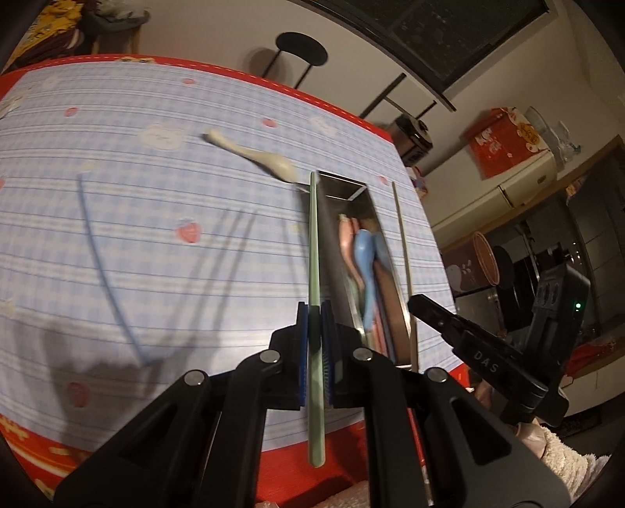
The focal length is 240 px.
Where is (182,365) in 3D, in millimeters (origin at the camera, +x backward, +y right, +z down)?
(-173, -115, 102)

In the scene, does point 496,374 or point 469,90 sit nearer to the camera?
point 496,374

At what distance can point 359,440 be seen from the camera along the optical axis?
22.1cm

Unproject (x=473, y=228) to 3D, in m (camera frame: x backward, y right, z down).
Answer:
(-1.629, 1.298, -0.183)

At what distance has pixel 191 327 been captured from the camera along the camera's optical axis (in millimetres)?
193

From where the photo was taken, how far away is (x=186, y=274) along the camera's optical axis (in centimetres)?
21.0

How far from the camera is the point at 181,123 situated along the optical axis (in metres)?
0.274

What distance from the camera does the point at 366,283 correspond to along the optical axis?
29.5 cm

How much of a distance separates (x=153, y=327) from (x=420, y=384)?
0.209 meters

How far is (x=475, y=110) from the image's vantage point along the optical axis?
4.157ft

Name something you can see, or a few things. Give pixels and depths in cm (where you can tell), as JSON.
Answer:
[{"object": "pale green chopstick", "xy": [313, 242]}, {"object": "long metal tray", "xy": [340, 180], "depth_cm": 33.5}]

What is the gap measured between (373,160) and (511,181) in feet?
4.480

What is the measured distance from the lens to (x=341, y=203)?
14.79 inches

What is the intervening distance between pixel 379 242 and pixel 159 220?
0.283m

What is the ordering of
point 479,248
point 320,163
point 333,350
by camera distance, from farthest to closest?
point 479,248, point 320,163, point 333,350

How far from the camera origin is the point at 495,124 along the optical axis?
1186 millimetres

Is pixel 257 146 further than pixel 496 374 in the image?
Yes

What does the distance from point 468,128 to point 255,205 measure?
1.986 meters
